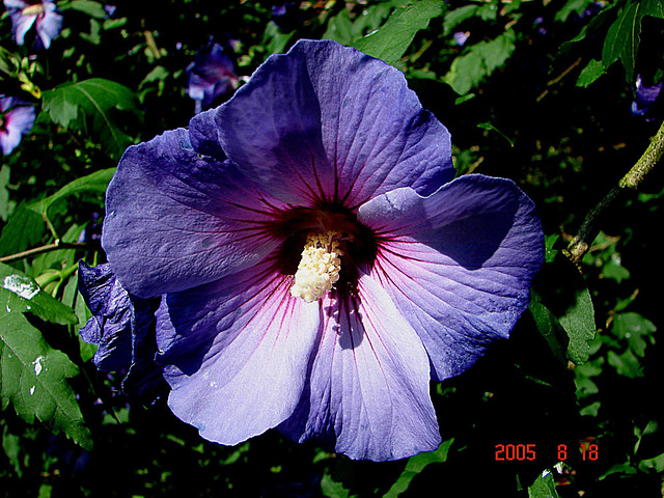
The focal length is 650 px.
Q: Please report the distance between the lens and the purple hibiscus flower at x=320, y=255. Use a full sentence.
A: The distance from the camera to the purple hibiscus flower at x=320, y=255 comes out to 14.8 centimeters.
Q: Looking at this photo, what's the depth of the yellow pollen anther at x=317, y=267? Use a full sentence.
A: The photo places the yellow pollen anther at x=317, y=267 at a depth of 14.6 centimeters.
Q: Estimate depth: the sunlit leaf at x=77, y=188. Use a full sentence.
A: In camera coordinates, the sunlit leaf at x=77, y=188 has a depth of 17.6 centimeters.
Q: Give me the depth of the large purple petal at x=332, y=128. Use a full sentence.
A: The estimated depth of the large purple petal at x=332, y=128 from the camera is 12.5 centimeters.
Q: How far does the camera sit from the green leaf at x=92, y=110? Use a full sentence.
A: The camera is separated from the green leaf at x=92, y=110 by 19.5 centimeters.
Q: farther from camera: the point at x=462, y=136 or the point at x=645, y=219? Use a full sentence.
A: Ranking the point at x=462, y=136 and the point at x=645, y=219 by depth, the farther comes out as the point at x=645, y=219.
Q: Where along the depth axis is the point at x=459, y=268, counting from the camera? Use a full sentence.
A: From the lens, the point at x=459, y=268 is about 12.8 centimeters away.
